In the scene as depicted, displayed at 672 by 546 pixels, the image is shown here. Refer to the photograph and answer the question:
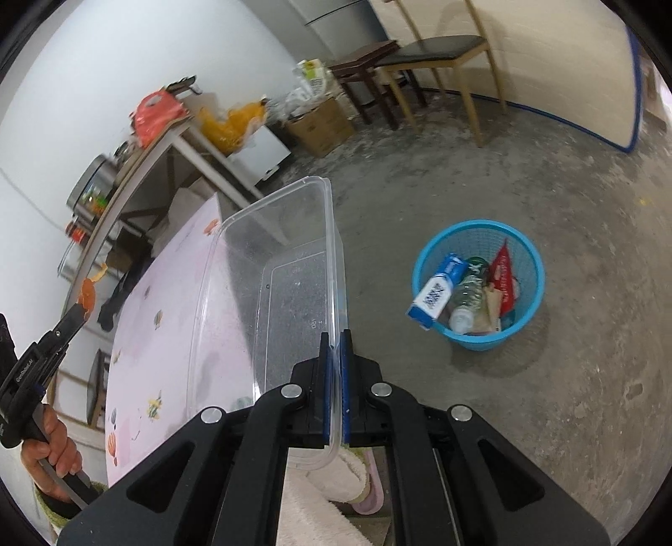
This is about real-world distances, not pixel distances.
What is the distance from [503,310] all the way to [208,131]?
6.044ft

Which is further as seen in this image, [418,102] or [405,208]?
[418,102]

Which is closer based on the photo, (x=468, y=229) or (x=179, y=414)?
(x=179, y=414)

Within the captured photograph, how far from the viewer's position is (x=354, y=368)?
87mm

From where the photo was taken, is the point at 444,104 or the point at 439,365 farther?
the point at 444,104

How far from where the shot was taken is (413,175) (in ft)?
3.06

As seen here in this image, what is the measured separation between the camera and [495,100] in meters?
0.88

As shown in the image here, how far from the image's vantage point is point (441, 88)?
99.8 cm

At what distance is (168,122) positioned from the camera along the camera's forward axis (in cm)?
73.9

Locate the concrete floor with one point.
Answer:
[567, 177]

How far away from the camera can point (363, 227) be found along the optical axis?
937 millimetres

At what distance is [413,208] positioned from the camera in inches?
33.38

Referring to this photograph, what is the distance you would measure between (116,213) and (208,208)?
1.815 ft

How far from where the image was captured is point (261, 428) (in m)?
0.05

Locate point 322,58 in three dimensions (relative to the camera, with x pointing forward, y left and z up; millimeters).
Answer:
(1210, 73, 1411)

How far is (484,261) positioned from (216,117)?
1.80 meters

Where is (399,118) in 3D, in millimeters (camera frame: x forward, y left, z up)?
(1221, -372, 900)

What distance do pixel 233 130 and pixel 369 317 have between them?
152.1cm
